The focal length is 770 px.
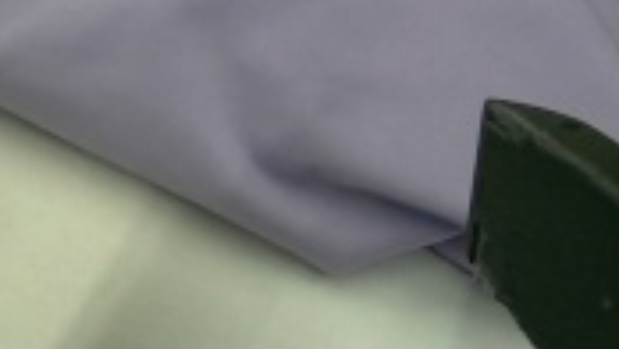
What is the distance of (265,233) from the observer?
0.512 ft

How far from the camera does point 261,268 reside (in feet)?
0.513

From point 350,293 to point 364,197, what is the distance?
0.063ft

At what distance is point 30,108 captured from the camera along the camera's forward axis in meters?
0.152

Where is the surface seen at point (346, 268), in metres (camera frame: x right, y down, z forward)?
(0.007, 0.018, 0.158)

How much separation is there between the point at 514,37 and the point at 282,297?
0.082 metres

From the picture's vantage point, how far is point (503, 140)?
99 millimetres

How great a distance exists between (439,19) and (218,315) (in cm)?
8.6

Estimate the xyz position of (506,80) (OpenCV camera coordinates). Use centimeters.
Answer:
(4.3, -2.1, 18.0)

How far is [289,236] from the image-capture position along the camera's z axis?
0.510 ft

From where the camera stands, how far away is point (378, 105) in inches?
6.61

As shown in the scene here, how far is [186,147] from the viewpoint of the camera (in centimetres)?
15.4

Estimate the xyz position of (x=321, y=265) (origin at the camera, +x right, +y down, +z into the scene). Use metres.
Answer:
(0.002, 0.018, 0.157)

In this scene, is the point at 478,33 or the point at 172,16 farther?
the point at 478,33

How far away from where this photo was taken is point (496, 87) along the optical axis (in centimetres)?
17.8

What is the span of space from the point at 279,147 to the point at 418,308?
4.1cm

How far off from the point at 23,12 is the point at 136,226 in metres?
0.051

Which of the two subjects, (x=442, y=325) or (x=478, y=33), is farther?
(x=478, y=33)

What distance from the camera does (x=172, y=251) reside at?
0.153m

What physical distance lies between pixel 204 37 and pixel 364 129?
3.9 centimetres
